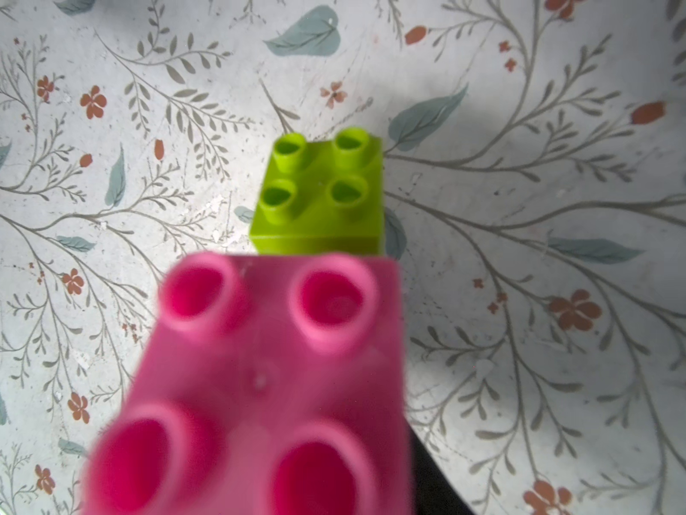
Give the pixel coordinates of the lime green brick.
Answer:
(320, 197)

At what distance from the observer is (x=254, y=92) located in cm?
12.9

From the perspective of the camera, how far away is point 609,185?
0.11m

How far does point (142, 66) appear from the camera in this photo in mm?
137

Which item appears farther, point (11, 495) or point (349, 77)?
point (11, 495)

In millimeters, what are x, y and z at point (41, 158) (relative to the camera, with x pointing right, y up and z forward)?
(-176, 54, 154)

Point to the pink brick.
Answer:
[260, 379]

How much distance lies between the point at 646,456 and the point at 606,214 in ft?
0.28

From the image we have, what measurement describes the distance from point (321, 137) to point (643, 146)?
4.58 inches

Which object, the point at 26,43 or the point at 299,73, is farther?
the point at 26,43

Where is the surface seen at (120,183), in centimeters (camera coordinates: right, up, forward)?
(-12.0, 3.7, 14.6)

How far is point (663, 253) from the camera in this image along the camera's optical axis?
11.0cm

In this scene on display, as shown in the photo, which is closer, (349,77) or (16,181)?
(349,77)

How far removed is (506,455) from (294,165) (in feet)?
0.46

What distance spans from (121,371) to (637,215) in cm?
24.9

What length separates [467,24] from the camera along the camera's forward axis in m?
0.11

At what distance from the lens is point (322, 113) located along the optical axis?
0.409ft

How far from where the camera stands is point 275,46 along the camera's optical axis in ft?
0.41

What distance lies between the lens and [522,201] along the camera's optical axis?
4.55 inches
